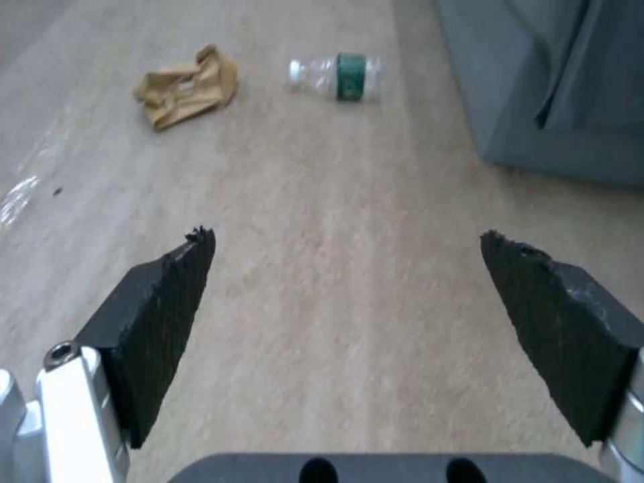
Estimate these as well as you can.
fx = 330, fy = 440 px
distance the bottle near [339, 73] to the paper bag near [187, 87]: 10.6 inches
the bottle near [339, 73] vs the point at [316, 278] farther: the bottle near [339, 73]
real distance the point at [586, 147] to the point at [311, 139]: 17.7 inches
depth at the paper bag near [187, 87]: 21.8 inches
